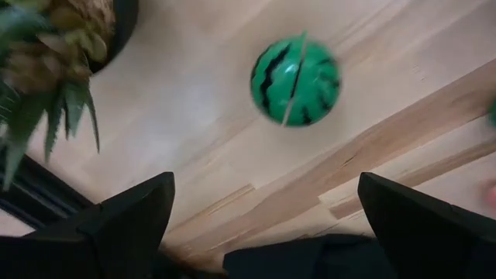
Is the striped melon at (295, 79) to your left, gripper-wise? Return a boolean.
false
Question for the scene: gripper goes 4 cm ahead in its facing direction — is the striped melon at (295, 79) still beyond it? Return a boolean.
true
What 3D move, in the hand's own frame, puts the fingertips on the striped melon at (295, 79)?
right 1.8 cm, then up 3.9 cm, then forward 6.0 cm
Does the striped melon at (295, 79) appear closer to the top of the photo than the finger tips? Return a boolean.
true
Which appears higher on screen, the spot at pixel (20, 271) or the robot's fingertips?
the robot's fingertips
